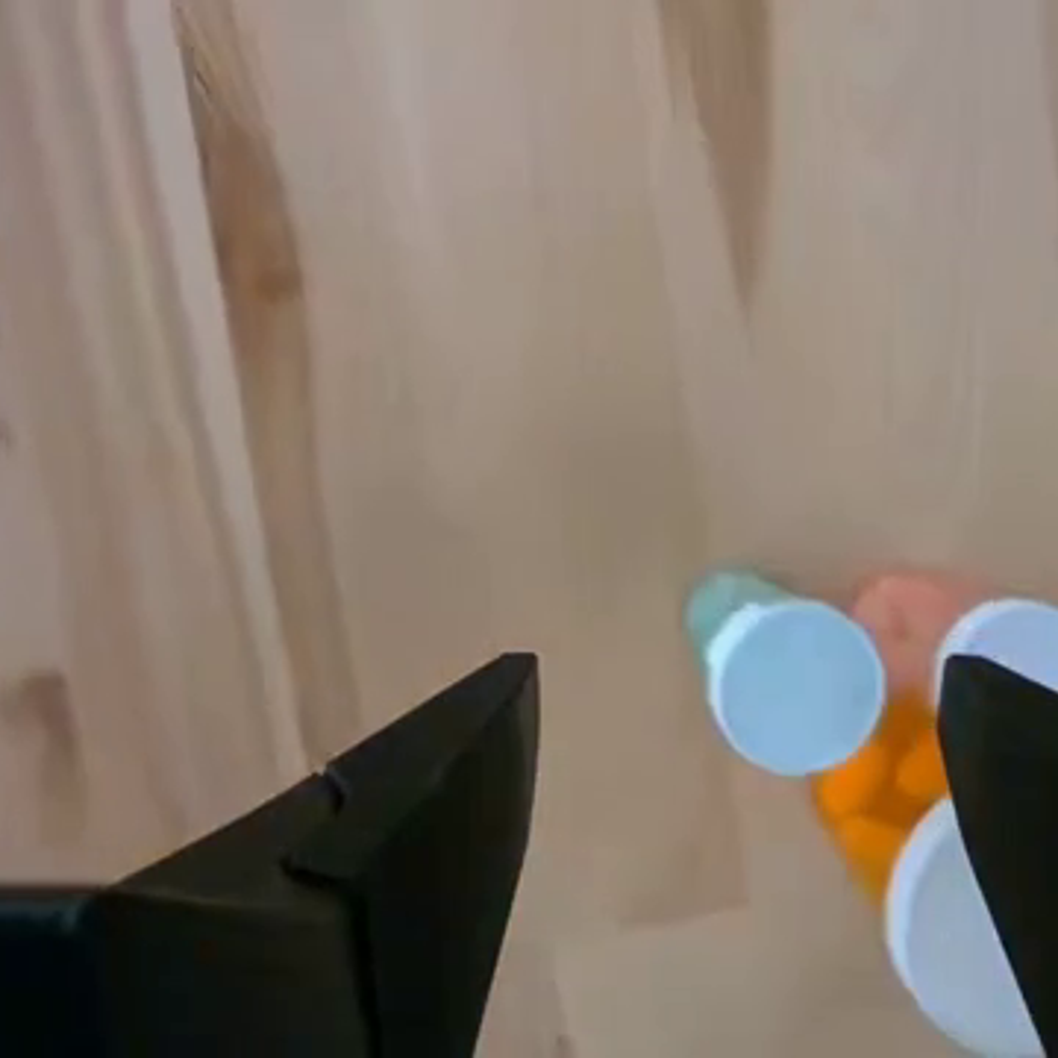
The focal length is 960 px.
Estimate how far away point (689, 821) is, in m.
0.211
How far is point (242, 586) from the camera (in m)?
0.195
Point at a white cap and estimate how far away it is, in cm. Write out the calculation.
Location: (797, 674)
Edges: (794, 601), (794, 774)
Size in pixels = 774 - 601 = 173 px
Real size ≈ 2.9 cm
Distance from the camera = focal length · real size / size in pixels = 960 · 2.9 / 173 = 16.1 cm
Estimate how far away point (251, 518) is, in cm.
19.4
